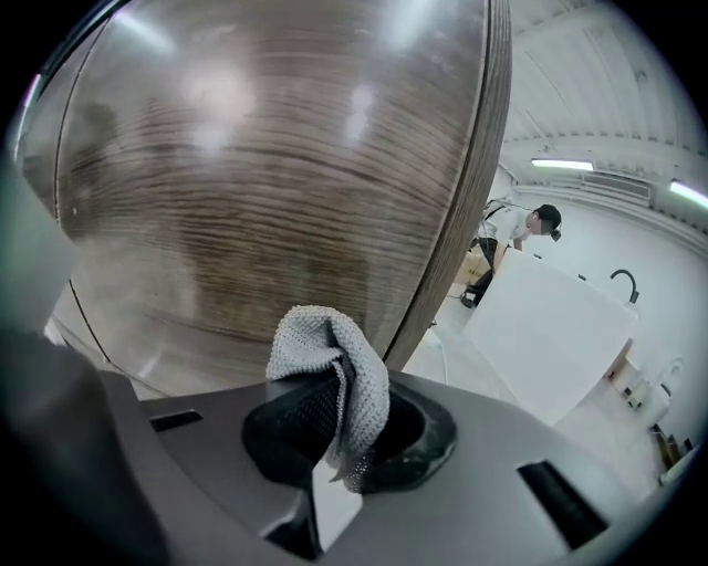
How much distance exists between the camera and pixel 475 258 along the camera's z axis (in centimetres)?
210.2

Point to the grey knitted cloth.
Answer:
(332, 353)
